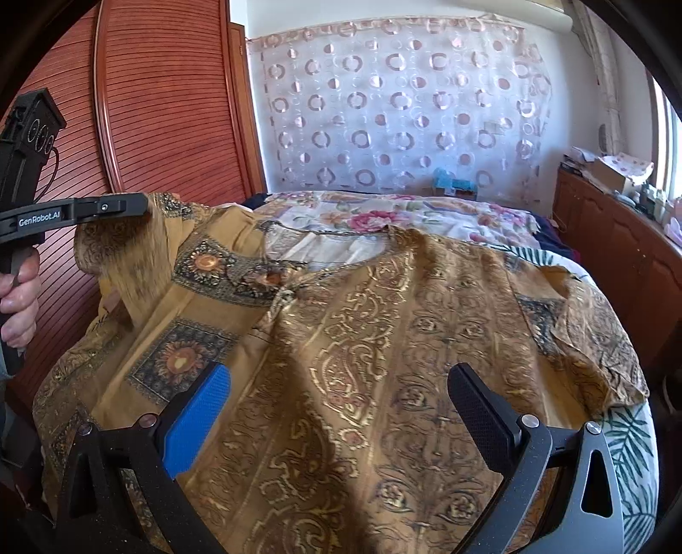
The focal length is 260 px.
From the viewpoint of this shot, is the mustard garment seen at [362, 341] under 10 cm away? no
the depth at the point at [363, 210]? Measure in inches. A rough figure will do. Close to 46 in.
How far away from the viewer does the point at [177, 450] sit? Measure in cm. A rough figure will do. That's 6 cm.
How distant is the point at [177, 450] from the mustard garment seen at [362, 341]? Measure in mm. Around 189 mm.
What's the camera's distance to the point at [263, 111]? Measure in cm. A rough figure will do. Approximately 178 cm.
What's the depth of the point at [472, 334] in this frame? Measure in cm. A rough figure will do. Roughly 23 cm from the viewpoint.
